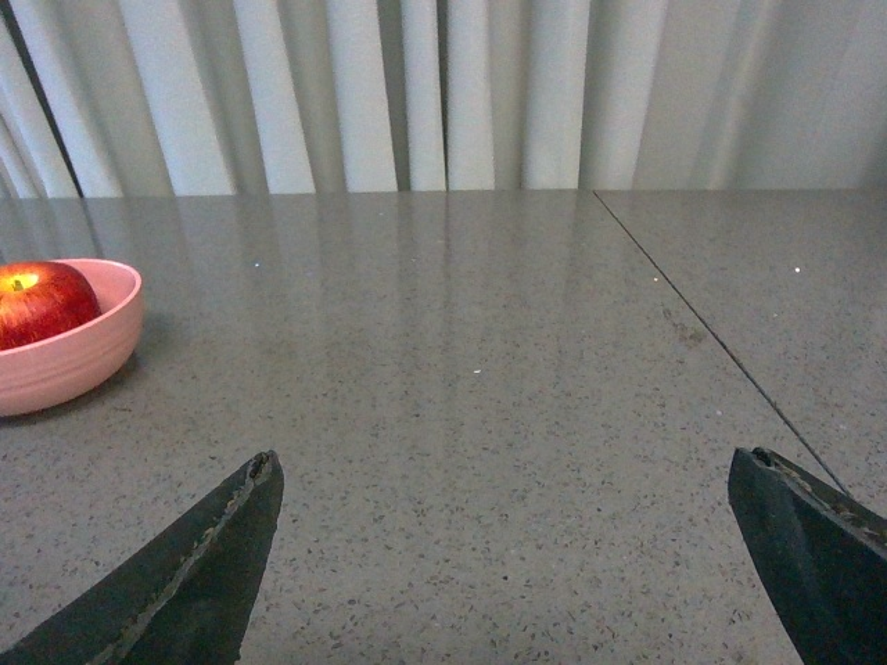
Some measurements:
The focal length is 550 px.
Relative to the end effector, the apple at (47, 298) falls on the left.
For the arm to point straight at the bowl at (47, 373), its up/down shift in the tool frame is 9.3 centimetres down.
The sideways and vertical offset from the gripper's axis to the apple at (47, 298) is 24.9 centimetres to the left and 7.5 centimetres down.
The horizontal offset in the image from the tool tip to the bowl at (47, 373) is 22.1 centimetres to the left.
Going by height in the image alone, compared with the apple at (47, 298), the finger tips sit lower.
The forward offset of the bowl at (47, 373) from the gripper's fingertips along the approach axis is 16.7 centimetres.
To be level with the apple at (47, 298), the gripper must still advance 22.2 centimetres.
